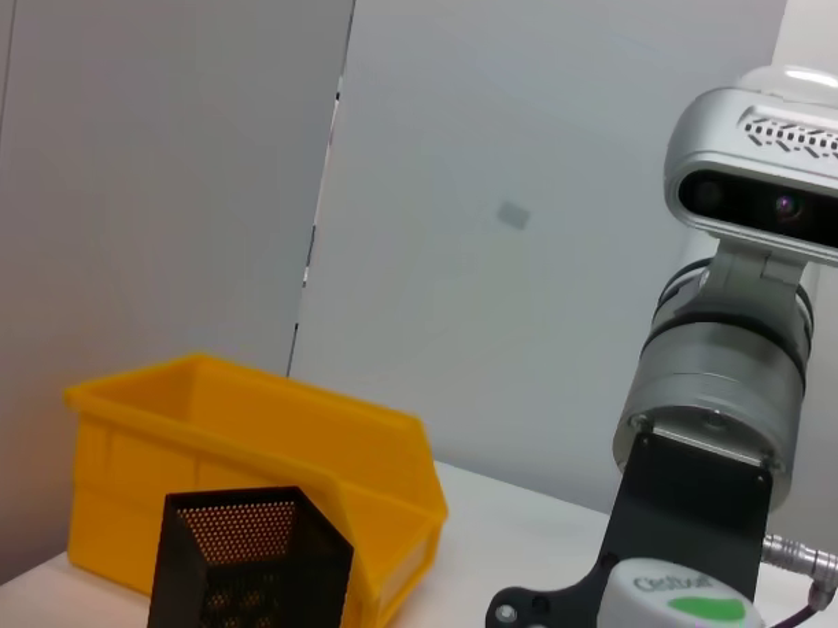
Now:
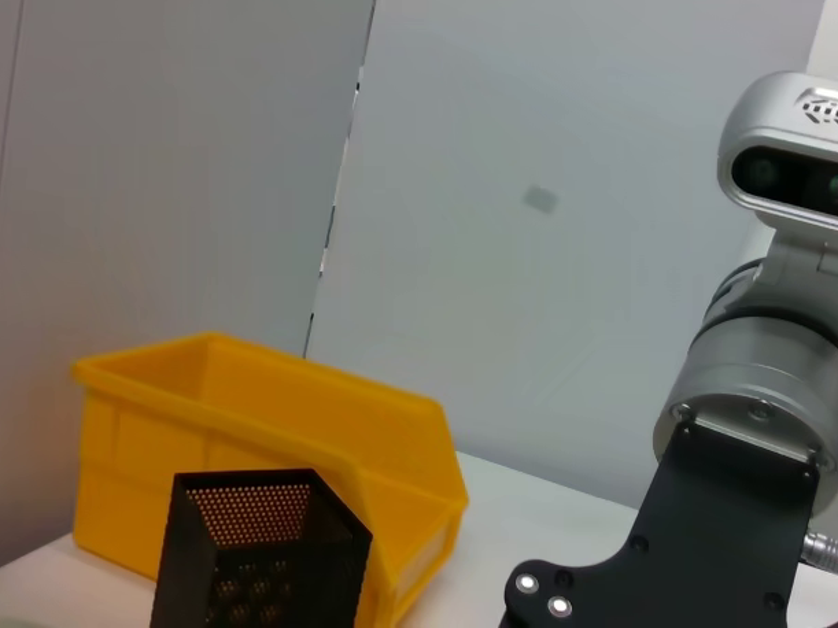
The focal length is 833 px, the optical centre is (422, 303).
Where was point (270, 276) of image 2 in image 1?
[254, 296]
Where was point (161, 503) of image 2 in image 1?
[153, 522]
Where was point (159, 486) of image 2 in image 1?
[151, 505]
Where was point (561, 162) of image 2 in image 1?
[534, 181]
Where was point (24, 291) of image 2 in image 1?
[17, 321]
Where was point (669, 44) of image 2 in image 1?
[634, 67]
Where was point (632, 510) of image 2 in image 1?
[603, 518]
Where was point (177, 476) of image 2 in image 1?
[168, 496]
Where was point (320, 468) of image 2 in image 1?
[304, 485]
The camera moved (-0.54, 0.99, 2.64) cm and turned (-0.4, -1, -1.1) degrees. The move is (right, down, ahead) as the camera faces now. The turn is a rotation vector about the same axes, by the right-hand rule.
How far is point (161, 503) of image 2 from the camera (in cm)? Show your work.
In image 1: (153, 522)
Lens distortion: small
Corrected for the turn = (153, 522) rotated by (0.4, 1, 1.1) degrees = (165, 510)
Parallax in y = 510 - 503 = 7 px, too small to triangulate
Depth by eye ≈ 48.0 cm
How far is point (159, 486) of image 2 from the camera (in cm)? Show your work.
In image 1: (151, 505)
Lens distortion: small
Corrected for the turn = (151, 505) rotated by (0.4, 1, 1.1) degrees = (164, 493)
Parallax in y = 493 - 486 = 7 px, too small to triangulate
Depth by eye ≈ 47.8 cm
